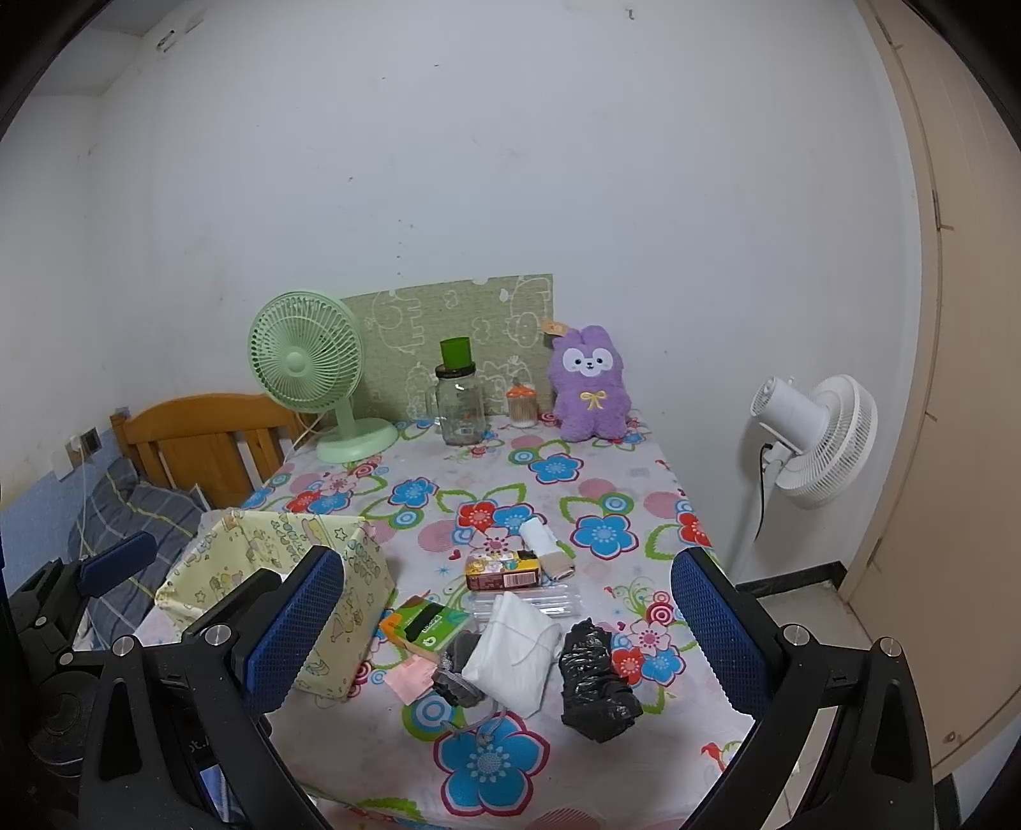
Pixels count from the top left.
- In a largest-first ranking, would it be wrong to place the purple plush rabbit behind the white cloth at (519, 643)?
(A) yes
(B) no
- (A)
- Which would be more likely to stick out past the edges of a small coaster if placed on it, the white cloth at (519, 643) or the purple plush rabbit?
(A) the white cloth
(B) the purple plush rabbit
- (B)
